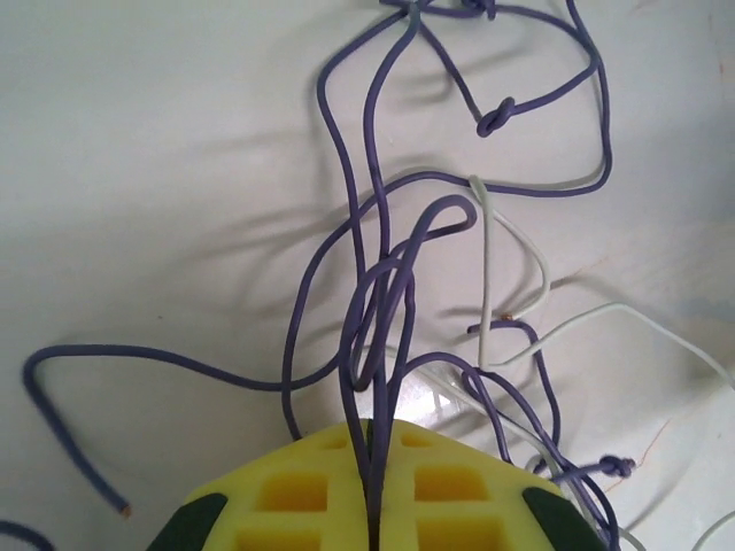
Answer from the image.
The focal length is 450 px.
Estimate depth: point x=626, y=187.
Point x=626, y=187 sits 13.7 cm from the camera.

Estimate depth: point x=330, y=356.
Point x=330, y=356 sits 10.2 cm from the camera.

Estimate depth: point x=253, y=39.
Point x=253, y=39 sits 9.5 cm from the camera.

